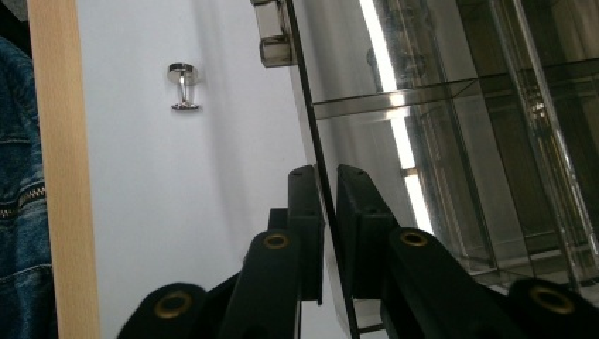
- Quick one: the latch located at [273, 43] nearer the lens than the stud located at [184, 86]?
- Yes.
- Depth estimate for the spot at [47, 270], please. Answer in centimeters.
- Approximately 21.2 centimeters.
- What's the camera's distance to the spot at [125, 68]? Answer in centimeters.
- Approximately 20.0 centimeters.
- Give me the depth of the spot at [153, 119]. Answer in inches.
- Approximately 7.8 inches.
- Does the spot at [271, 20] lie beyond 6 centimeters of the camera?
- Yes.
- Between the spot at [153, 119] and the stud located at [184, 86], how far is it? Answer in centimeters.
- Approximately 2.9 centimeters.
